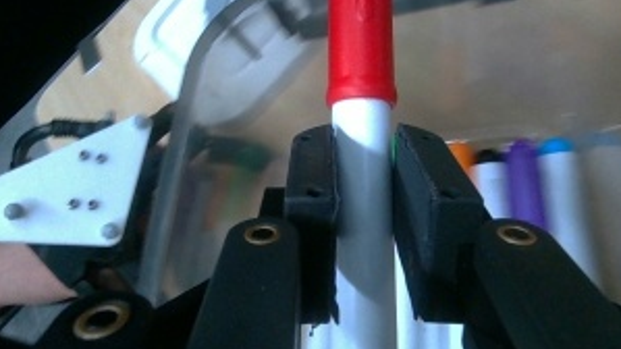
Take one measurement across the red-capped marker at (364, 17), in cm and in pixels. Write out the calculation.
True size: about 1.6 cm
Opposite edges: (329, 17), (391, 17)
Size in pixels = 391 - 329 = 62 px
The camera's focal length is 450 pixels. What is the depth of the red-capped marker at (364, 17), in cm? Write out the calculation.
Distance = focal length * true size / size in pixels = 450 * 1.6 / 62 = 11.6 cm
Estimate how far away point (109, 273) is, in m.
0.227
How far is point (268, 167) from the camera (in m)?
0.303
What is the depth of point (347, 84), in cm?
10.4
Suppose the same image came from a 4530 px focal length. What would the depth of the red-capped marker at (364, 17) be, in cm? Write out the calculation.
Distance = focal length * true size / size in pixels = 4530 * 1.6 / 62 = 116.9 cm
